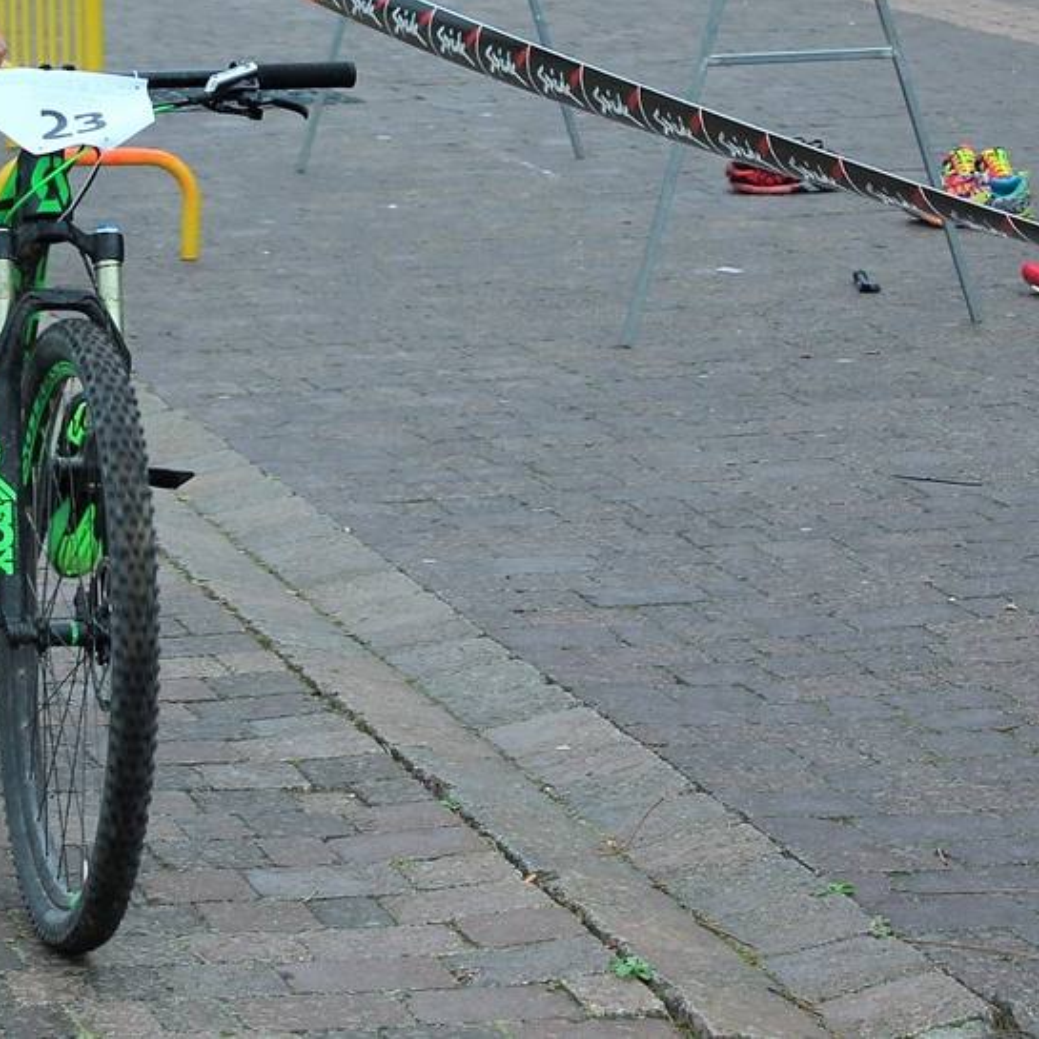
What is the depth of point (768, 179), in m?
10.062
